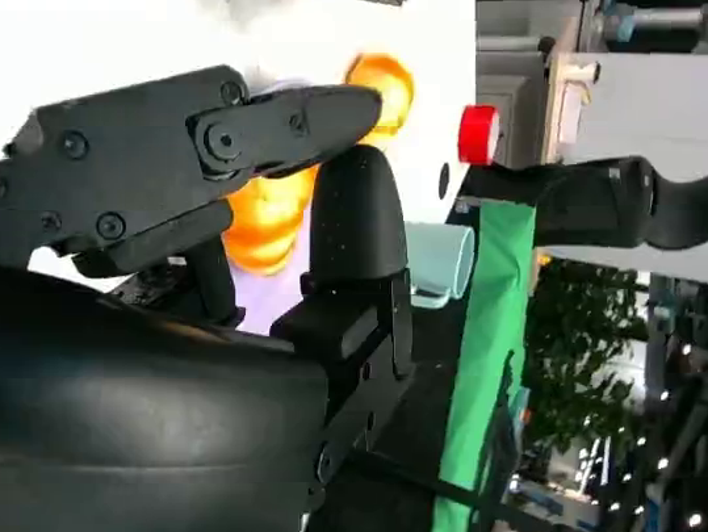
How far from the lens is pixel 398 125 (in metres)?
0.450

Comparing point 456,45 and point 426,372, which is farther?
point 426,372

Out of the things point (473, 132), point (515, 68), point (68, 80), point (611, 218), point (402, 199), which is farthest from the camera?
point (515, 68)

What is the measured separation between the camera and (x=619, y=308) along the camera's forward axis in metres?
4.347

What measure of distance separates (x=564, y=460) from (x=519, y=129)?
11.635ft

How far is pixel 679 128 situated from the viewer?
6.389ft

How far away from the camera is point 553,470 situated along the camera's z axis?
451.5 cm

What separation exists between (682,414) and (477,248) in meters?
4.628

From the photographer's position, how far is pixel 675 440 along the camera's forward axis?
4.650m

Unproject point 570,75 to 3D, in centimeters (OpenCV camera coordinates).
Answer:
(73.7, -65.1, 176.1)

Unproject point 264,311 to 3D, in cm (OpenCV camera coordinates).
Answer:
(-6.3, 3.2, 36.3)

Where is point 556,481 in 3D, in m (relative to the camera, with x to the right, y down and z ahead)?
(1.750, 1.872, 4.533)

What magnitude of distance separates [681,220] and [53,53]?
4.895ft

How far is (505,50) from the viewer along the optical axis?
181.9 cm

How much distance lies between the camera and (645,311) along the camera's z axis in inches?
178.92

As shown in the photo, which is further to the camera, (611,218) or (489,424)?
(611,218)

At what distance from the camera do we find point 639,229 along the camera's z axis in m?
1.371

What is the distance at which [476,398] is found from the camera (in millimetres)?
950

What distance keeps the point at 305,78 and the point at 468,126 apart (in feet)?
1.589

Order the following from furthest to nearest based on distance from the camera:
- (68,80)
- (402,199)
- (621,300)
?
(621,300)
(402,199)
(68,80)

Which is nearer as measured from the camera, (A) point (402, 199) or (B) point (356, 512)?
(A) point (402, 199)

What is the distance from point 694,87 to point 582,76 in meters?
0.440

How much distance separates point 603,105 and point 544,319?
2448mm
